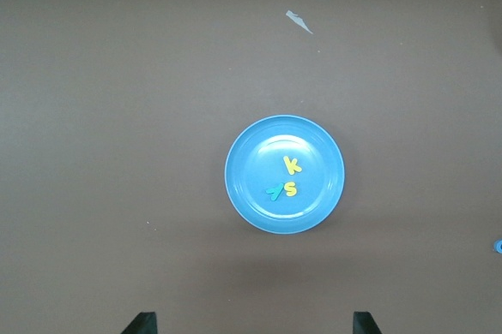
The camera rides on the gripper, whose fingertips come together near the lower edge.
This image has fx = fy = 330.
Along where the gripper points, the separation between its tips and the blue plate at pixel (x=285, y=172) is forty-one centimetres.
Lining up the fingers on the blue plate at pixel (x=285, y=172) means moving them two centimetres right and six centimetres up.
